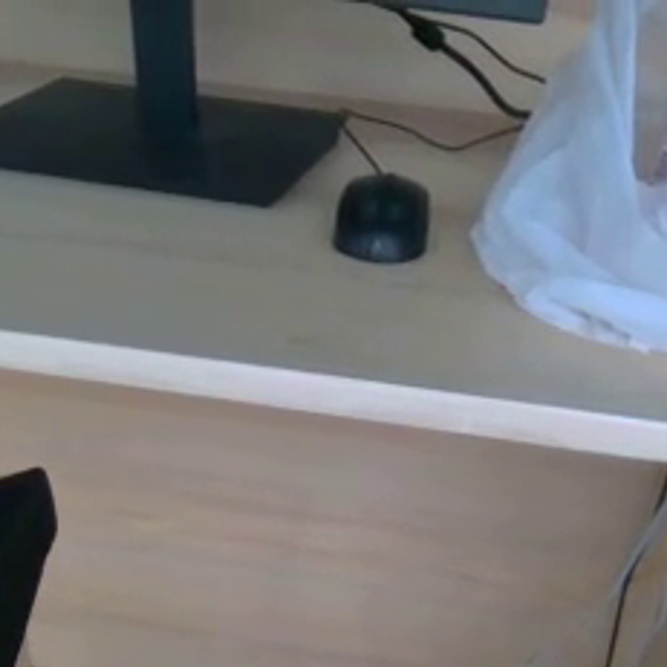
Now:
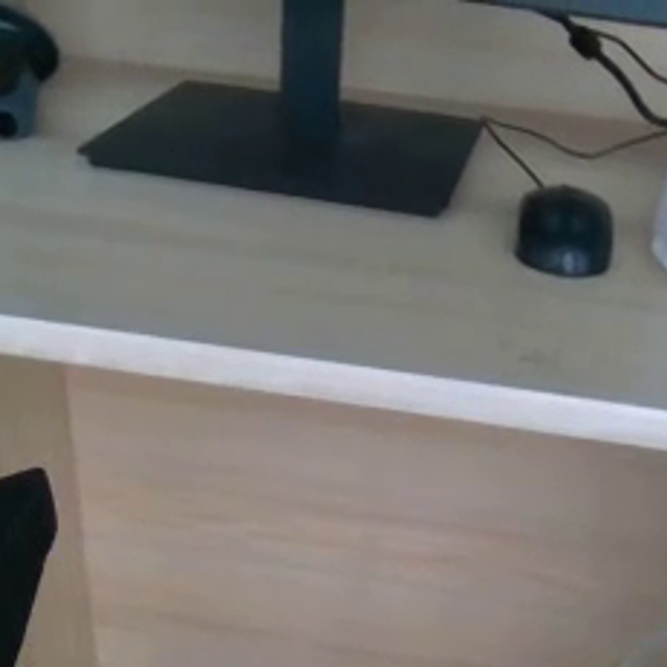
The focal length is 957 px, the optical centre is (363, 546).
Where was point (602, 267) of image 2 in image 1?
[415, 253]
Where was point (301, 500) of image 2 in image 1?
[217, 497]
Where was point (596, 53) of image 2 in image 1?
[441, 45]
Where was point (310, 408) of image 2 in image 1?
[218, 404]
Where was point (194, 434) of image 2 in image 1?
[108, 431]
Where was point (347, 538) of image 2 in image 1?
[264, 534]
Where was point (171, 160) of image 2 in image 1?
[16, 154]
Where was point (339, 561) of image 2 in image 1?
[258, 557]
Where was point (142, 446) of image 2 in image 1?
[58, 442]
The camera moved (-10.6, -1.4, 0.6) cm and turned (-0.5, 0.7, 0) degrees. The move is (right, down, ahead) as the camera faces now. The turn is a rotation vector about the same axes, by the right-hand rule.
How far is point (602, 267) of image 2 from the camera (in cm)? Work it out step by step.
Same point in image 1: (415, 253)
Lens distortion: small
Without the rotation = (415, 253) rotated by (0.5, -0.7, 0) degrees = (403, 244)
Disparity in x = 403 - 602 = -199 px
Pixels from centre = 403 - 363 = 40 px
Depth = (focal length * move right - pixels from centre * move ahead) / disparity = (957 * (-10.6) - 40 * 0.6) / (-199) = (-10144.2 - 24) / (-199) = -10168.2 / (-199) = 51.1 cm
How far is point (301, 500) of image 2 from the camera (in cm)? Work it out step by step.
Same point in image 1: (217, 497)
Lens distortion: small
Without the rotation = (217, 497) rotated by (0.5, -0.7, 0) degrees = (205, 489)
Disparity in x = 205 - 301 = -96 px
Pixels from centre = 205 - 363 = -158 px
Depth = (focal length * move right - pixels from centre * move ahead) / disparity = (957 * (-10.6) - (-158) * 0.6) / (-96) = (-10144.2 - (-94.8)) / (-96) = -10049.4 / (-96) = 104.7 cm
